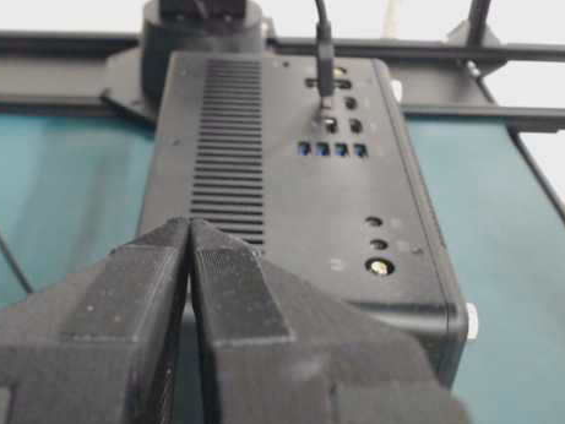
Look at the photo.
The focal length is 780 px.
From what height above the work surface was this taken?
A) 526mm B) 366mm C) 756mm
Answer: B)
